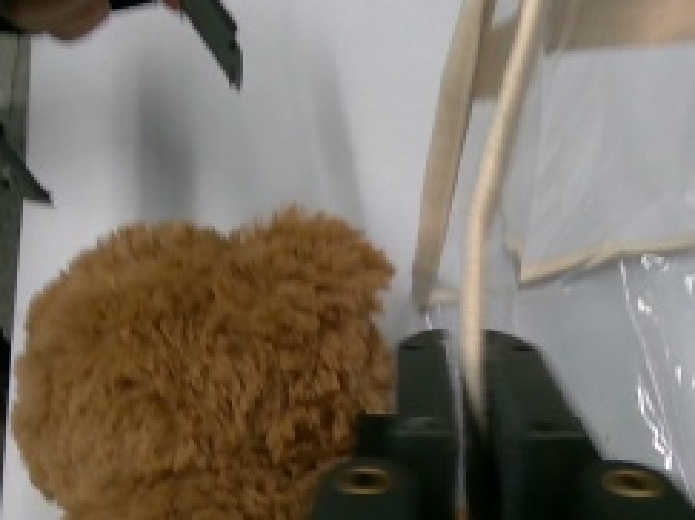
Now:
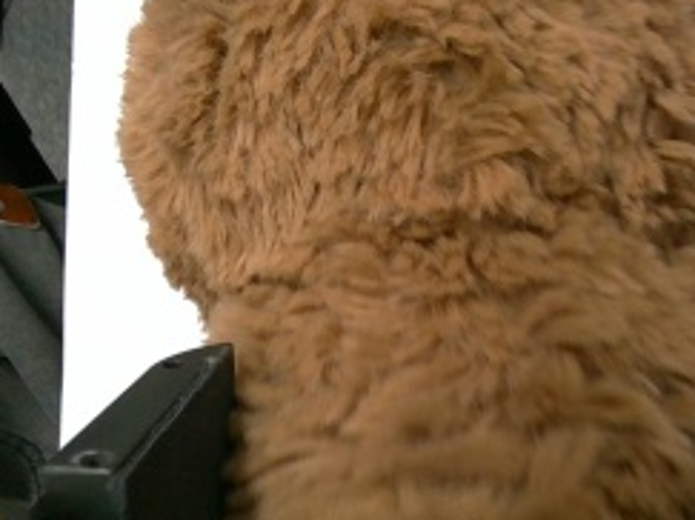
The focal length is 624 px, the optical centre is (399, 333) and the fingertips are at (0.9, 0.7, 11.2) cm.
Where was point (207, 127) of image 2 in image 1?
[47, 425]
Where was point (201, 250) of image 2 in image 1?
[54, 485]
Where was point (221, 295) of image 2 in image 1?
[68, 509]
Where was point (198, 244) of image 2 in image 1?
[52, 482]
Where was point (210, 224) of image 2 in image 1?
[56, 472]
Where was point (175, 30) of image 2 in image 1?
[33, 371]
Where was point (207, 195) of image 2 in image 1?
[52, 459]
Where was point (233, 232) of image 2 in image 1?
[67, 477]
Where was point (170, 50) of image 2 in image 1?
[30, 379]
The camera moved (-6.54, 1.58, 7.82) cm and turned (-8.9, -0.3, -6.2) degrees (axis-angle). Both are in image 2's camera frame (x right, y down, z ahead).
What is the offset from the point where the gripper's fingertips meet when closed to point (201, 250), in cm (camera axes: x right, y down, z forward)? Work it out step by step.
Match in image 1: (54, 485)
Lens distortion: small
Without the rotation = (54, 485) rotated by (8.9, 0.3, 6.2) degrees = (56, 348)
Disparity in x = 56 - 201 = -145 px
Pixels from centre = 56 - 399 = -343 px
Depth = (focal length * move right - pixels from centre * move ahead) / disparity = (624 * (-6.54) - (-343) * 7.82) / (-145) = (-4080.96 - (-2682.26)) / (-145) = -1398.7 / (-145) = 9.6 cm
Right of the camera = (x - centre x) * depth / focal length = (201 - 399) * 9.6 / 624 = -3.0 cm
Down from the camera = (y - centre y) * depth / focal length = (250 - 333) * 9.6 / 624 = -1.3 cm
Offset = (right, down, depth) - fingertips = (-3.0, -1.3, 9.6) - (0.9, 0.7, 11.2) = (-3.9, -2.0, -1.6) cm
Between the fingers? no
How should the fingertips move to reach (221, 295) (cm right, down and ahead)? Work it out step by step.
Match in image 1: (68, 509)
Lens distortion: small
Without the rotation = (68, 509) rotated by (8.9, 0.3, 6.2) degrees = (69, 373)
Disparity in x = 69 - 221 = -152 px
Pixels from centre = 69 - 399 = -330 px
Depth = (focal length * move right - pixels from centre * move ahead) / disparity = (624 * (-6.54) - (-330) * 7.82) / (-152) = (-4080.96 - (-2580.6)) / (-152) = -1500.36 / (-152) = 9.9 cm
Right of the camera = (x - centre x) * depth / focal length = (221 - 399) * 9.9 / 624 = -2.8 cm
Down from the camera = (y - centre y) * depth / focal length = (295 - 333) * 9.9 / 624 = -0.6 cm
Offset = (right, down, depth) - fingertips = (-2.8, -0.6, 9.9) - (0.9, 0.7, 11.2) = (-3.7, -1.3, -1.3) cm
Between the fingers? maybe
